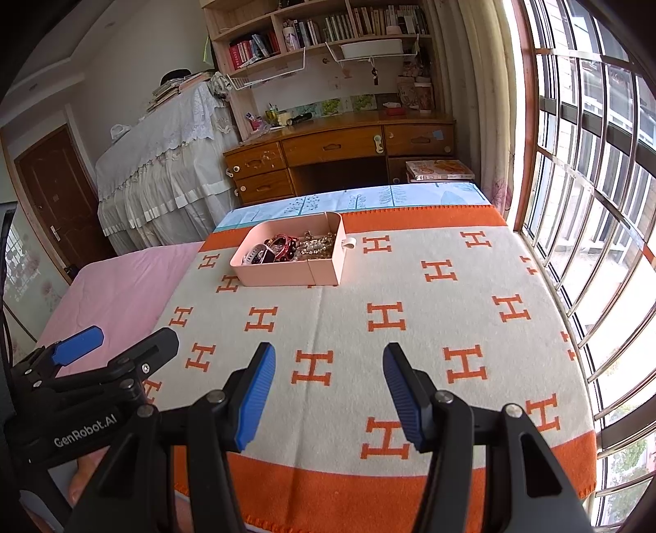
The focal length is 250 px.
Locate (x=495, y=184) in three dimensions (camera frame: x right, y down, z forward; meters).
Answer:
(0.537, -0.315, 0.631)

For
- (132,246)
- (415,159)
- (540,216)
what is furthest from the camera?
(132,246)

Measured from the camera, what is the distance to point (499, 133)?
0.51 metres

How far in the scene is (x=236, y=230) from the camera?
1.834ft

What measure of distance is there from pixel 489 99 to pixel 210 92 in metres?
1.40

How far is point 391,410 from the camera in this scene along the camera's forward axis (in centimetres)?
22.4

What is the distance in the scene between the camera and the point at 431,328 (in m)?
0.28

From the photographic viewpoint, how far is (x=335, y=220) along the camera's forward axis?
42.6 cm

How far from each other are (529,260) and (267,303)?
0.43m

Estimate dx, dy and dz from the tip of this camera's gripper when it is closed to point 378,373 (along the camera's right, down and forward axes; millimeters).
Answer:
(53, 62, 127)

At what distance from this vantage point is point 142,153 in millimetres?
1192

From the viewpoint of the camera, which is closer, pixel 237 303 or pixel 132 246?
pixel 237 303

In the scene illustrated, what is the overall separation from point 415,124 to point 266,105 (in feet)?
3.43

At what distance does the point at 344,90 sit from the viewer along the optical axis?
1242 millimetres

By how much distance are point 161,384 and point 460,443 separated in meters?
0.39

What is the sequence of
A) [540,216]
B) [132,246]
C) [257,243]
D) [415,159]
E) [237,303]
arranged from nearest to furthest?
1. [237,303]
2. [257,243]
3. [540,216]
4. [415,159]
5. [132,246]

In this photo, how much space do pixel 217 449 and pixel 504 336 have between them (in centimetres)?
30.7

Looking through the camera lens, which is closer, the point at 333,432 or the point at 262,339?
the point at 333,432

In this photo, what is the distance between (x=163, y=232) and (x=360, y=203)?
4.945ft

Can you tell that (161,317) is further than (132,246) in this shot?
No

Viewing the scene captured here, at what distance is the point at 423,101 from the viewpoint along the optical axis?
0.96m

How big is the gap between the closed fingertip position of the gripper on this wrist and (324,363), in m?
0.16

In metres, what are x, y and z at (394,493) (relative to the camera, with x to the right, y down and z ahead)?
(0.059, 0.190, 0.161)

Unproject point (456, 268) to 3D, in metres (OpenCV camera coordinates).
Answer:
(0.188, -0.021, 0.336)

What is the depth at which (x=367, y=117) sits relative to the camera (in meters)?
1.06

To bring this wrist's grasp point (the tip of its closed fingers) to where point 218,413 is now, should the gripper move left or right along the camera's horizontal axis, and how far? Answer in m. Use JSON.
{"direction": "left", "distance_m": 0.038}

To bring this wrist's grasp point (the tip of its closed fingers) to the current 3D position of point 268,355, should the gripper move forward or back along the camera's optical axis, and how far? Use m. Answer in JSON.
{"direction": "back", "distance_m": 0.019}
